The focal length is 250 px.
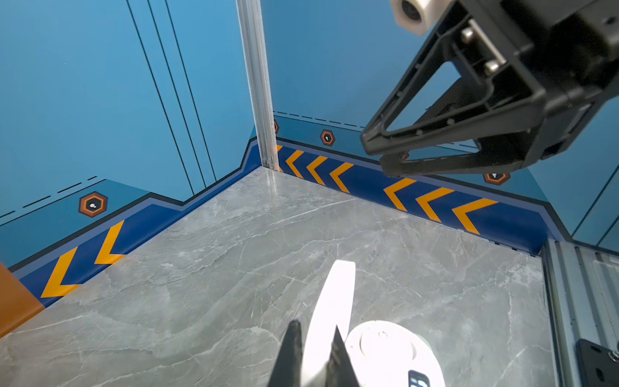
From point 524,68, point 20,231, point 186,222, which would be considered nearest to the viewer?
point 524,68

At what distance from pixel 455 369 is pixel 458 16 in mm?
384

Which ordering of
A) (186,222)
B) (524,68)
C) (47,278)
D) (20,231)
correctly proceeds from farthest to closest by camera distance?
(186,222) > (47,278) > (20,231) > (524,68)

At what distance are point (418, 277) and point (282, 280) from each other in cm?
24.4

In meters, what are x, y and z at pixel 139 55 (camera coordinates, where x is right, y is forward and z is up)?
(-0.323, 0.479, 0.246)

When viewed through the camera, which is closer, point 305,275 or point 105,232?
point 305,275

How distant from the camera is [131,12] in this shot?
451 mm

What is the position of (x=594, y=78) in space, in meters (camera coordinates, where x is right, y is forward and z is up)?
(0.112, 0.097, 0.042)

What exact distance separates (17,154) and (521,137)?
0.61 m

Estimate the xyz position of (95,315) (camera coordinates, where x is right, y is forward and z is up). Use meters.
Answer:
(-0.353, 0.421, -0.188)

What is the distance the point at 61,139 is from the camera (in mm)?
419

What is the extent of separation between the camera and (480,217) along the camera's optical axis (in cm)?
55.8

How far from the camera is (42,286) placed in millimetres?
449

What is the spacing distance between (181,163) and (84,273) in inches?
10.79

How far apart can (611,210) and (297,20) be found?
0.71 m

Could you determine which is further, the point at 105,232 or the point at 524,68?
the point at 105,232

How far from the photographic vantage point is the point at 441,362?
340mm

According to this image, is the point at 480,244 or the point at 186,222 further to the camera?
the point at 186,222

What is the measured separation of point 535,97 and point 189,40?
63.3 cm

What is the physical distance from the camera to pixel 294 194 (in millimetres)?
670

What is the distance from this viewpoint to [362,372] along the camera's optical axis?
101 millimetres

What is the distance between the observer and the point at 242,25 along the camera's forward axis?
637 mm

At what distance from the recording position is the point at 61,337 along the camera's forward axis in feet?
1.29
